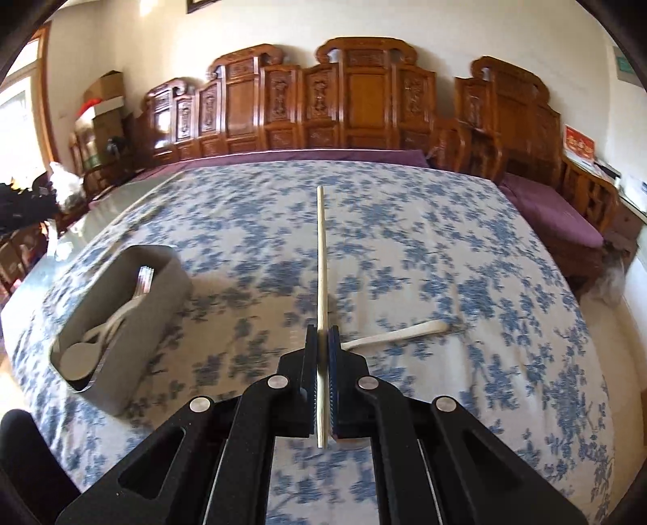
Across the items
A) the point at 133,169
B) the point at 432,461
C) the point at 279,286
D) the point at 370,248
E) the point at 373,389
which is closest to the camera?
the point at 432,461

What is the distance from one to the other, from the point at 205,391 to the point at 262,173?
0.543 meters

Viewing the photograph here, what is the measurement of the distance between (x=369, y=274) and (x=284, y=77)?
4.333 feet

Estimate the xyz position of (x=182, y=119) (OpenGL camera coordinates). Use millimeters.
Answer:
(-944, 1036, -1255)

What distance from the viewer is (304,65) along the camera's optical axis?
3.292 ft

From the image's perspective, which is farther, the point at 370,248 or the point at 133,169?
the point at 133,169

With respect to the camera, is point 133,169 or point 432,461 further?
point 133,169

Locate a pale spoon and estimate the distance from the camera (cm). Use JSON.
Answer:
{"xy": [400, 331], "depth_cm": 22.5}

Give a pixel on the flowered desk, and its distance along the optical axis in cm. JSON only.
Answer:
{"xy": [485, 283], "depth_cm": 26.5}

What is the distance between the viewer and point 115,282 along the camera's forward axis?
0.850 ft

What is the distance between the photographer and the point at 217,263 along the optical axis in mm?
320

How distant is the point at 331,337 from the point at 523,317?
256 mm

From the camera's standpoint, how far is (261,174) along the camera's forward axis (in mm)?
579

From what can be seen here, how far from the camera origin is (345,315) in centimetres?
24.5

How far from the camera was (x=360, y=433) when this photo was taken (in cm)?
6.5

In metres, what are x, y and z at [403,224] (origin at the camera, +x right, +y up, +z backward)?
(0.126, 0.075, -0.368)

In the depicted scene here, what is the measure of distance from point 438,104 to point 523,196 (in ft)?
2.202

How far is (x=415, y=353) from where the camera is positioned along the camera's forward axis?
0.207 meters

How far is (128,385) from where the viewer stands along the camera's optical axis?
0.169m
